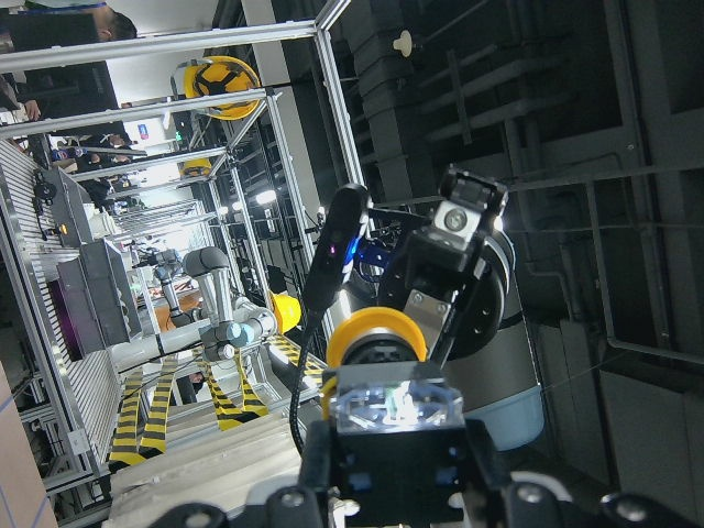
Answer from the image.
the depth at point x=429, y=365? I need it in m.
0.160 meters
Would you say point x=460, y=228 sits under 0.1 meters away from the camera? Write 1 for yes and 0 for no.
0
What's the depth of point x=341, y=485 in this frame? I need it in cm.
13.9 centimeters
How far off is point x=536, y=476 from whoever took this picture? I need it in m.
0.120 meters
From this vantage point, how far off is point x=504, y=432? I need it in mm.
398 millimeters
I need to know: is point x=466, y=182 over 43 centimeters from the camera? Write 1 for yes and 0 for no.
0
